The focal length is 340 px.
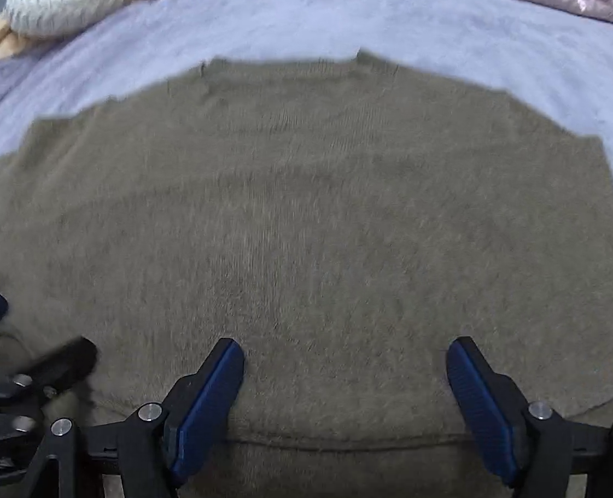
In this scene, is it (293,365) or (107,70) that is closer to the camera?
(293,365)

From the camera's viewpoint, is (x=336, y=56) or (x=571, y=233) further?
(x=336, y=56)

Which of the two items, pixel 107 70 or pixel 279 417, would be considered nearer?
pixel 279 417

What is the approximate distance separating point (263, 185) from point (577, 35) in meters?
0.43

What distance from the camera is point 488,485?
0.268ft

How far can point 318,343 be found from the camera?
0.12 m

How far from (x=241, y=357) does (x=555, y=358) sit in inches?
4.77

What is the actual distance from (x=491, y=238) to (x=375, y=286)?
5.7cm

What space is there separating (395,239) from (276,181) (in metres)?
0.07

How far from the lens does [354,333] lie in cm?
12.0

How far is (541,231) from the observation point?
0.419ft

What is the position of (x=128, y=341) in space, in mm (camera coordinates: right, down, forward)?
(-80, 40, 130)

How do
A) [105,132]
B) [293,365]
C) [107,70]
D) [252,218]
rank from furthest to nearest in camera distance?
[107,70] > [105,132] > [252,218] > [293,365]

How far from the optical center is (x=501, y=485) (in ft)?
0.26

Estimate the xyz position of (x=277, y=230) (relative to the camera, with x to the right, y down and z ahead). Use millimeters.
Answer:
(-13, -8, 149)

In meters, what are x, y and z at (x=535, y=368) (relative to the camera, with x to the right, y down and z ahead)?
(0.085, 0.045, 0.099)

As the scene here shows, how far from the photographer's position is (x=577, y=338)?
0.10m

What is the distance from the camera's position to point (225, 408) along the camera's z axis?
3.79 inches

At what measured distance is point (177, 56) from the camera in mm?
277

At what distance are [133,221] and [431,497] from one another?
187mm

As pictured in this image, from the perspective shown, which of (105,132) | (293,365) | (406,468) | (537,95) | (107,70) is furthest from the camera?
(107,70)

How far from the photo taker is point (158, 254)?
0.15 metres

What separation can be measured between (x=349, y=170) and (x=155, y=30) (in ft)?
1.26
